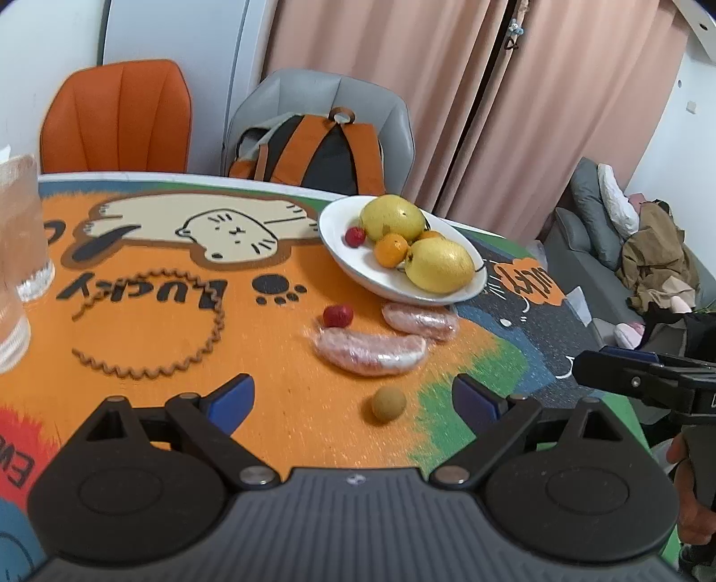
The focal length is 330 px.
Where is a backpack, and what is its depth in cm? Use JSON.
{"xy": [317, 152], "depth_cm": 69.7}
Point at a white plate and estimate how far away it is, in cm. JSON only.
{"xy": [344, 217], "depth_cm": 40.9}
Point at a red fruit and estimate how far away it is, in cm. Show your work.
Position in the image: (336, 316)
Endpoints: (322, 315), (353, 315)
Span in pixels = 353 - 322 = 31 px
Actual span: about 2.7 cm
Depth = focal length * actual span / span in pixels = 330 * 2.7 / 31 = 28.7 cm
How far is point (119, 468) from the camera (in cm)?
5.1
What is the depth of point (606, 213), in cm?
160.9
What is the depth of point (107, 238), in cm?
30.6
